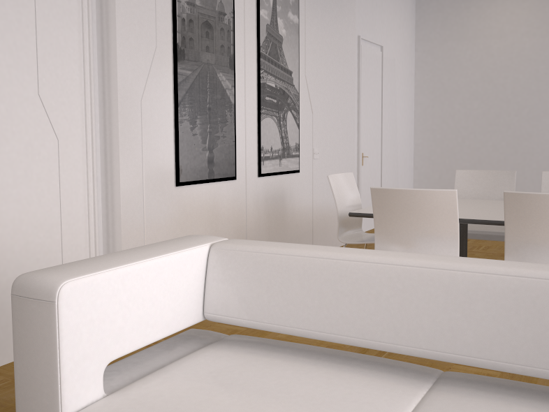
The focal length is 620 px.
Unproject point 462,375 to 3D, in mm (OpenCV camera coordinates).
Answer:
(535, 484, 1806)

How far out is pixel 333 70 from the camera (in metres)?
6.57

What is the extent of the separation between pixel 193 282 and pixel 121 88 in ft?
6.93

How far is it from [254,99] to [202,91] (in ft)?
2.53

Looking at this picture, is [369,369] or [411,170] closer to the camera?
[369,369]

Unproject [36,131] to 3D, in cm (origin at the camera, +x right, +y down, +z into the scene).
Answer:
(-133, -42, 341)

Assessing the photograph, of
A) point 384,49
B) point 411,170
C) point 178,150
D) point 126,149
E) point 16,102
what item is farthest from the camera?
point 411,170

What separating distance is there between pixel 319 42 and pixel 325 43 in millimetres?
138

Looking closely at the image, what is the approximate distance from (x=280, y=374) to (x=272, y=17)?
413cm

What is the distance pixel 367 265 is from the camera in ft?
5.92

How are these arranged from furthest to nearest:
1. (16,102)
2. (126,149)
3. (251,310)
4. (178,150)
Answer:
(178,150) → (126,149) → (16,102) → (251,310)

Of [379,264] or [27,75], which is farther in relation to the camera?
[27,75]

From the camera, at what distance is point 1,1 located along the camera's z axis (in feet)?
10.4

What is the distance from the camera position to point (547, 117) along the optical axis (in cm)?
892

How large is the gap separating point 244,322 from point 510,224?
1816 millimetres

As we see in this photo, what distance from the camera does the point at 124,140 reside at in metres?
3.80

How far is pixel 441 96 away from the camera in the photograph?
31.4ft

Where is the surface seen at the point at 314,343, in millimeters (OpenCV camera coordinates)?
(235, 806, 3675)

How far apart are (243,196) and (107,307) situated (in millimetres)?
3442

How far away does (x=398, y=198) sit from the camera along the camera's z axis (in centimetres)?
342

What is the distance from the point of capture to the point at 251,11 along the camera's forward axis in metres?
5.05

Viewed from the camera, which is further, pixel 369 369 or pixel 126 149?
pixel 126 149

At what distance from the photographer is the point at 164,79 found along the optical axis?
13.5ft
